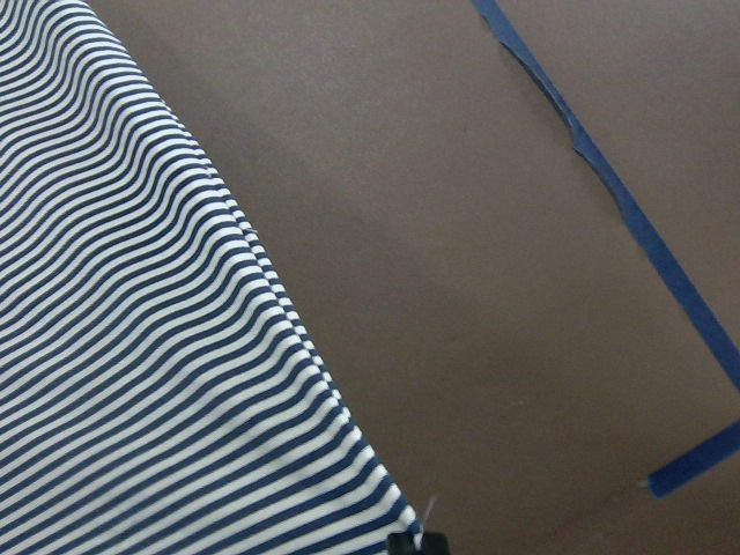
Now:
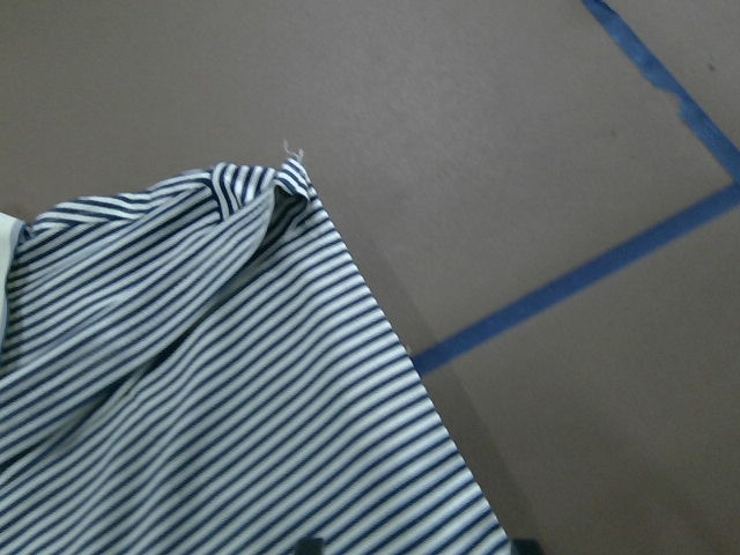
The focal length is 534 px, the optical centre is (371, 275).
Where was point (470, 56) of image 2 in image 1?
out of view
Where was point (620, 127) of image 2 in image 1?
out of view
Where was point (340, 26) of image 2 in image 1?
out of view
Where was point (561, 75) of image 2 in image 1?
out of view
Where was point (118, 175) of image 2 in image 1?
out of view
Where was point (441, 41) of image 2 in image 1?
out of view
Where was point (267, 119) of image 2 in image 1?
out of view
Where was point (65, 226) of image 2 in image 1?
out of view
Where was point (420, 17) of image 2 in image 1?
out of view
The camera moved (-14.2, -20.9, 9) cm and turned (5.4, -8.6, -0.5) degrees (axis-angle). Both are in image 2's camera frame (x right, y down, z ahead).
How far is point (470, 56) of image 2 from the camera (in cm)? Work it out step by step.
Same point in image 1: out of view, so can't triangulate
Estimated depth ~ 27.7 cm
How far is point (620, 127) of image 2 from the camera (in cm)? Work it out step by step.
Same point in image 1: out of view, so can't triangulate
Estimated depth ~ 25.0 cm
